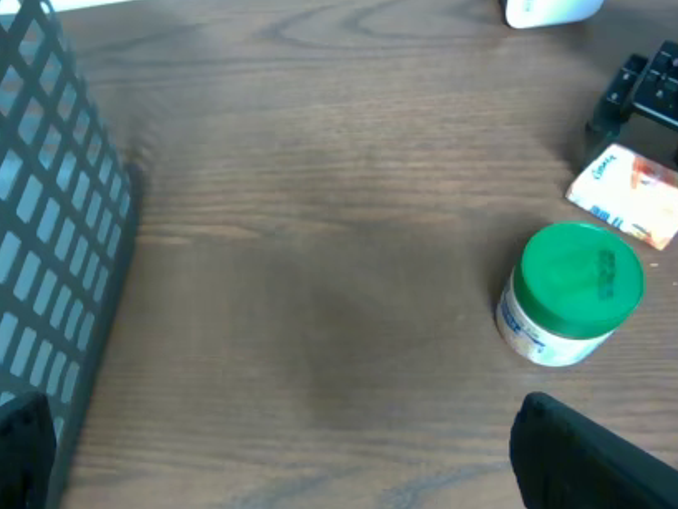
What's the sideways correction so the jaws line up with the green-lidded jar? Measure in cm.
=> Right by 16.2 centimeters
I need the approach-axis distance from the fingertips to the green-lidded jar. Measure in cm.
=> 17.9 centimeters
